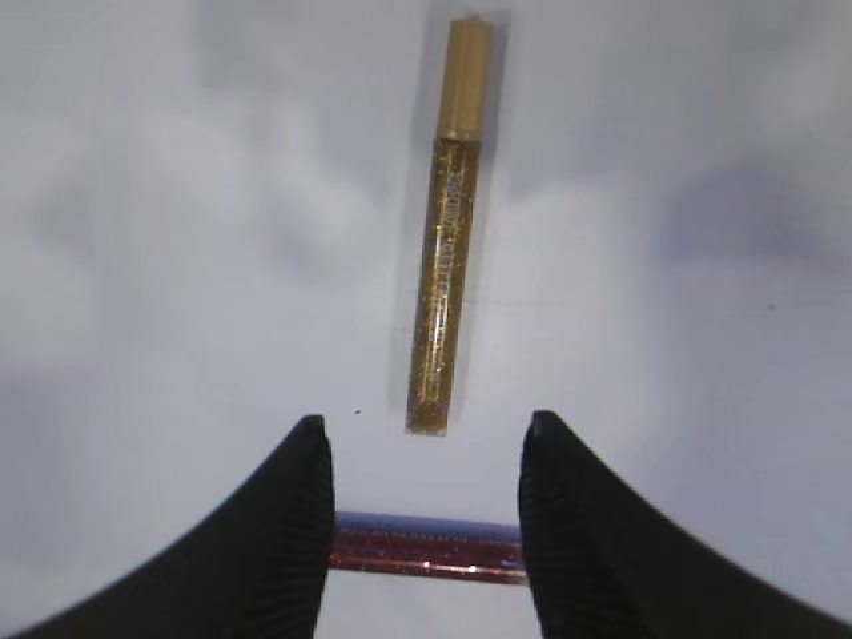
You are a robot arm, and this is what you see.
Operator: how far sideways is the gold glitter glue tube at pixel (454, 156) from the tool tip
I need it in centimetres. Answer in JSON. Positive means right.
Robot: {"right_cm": 1.1}
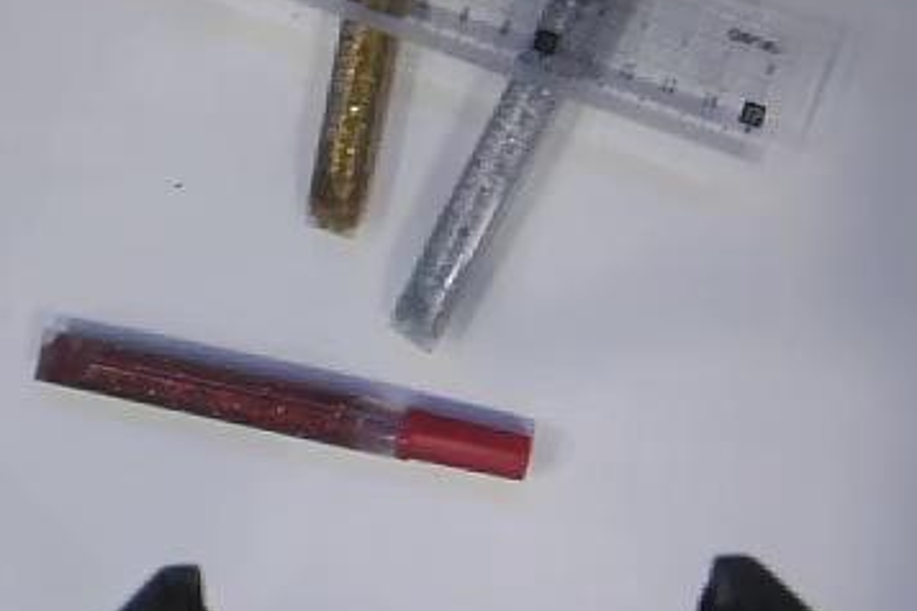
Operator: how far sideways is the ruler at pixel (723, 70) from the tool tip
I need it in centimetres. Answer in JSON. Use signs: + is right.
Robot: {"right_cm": 7.0}
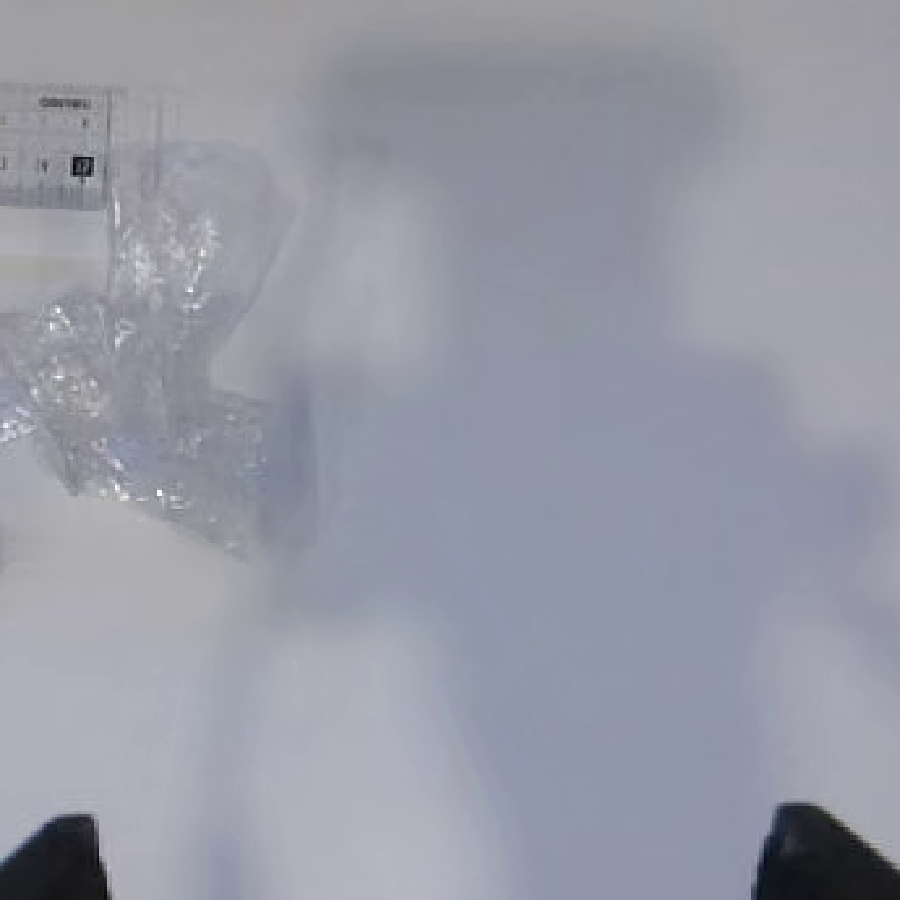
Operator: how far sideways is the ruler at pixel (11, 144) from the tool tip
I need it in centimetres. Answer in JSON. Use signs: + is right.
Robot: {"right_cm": -10.0}
